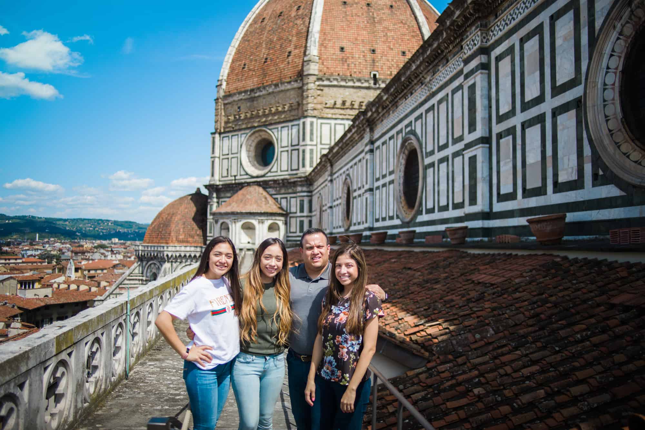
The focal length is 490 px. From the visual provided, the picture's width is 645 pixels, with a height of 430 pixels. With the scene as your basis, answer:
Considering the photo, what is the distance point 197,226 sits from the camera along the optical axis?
49062mm

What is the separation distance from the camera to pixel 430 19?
49.7 m

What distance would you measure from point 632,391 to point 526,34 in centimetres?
769

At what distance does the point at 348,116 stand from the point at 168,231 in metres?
20.8

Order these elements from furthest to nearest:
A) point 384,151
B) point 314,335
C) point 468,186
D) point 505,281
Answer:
point 384,151 > point 468,186 > point 505,281 > point 314,335

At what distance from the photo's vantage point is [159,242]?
47.7m

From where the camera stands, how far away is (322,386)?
3482mm

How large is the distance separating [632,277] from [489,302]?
1.65 metres

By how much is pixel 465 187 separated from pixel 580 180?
3994mm

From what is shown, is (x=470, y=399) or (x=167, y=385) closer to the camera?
(x=470, y=399)

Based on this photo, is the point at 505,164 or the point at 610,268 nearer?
the point at 610,268

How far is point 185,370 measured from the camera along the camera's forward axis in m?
3.48

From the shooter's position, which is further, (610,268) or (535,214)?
(535,214)

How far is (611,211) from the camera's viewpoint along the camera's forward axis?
690 centimetres

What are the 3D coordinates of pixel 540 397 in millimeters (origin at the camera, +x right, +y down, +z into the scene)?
(1735, 1450, 3877)

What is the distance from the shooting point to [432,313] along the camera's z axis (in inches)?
272

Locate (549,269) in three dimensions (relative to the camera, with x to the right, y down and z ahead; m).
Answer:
(3.05, 0.73, 6.55)

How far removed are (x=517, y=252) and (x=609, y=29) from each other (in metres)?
3.73

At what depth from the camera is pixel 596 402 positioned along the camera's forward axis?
3.50 meters

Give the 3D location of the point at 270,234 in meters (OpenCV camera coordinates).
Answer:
(-4.54, 1.67, 42.81)

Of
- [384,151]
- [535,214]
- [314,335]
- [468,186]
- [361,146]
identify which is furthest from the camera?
[361,146]

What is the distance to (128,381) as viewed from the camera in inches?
227

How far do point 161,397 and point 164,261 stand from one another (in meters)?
43.6
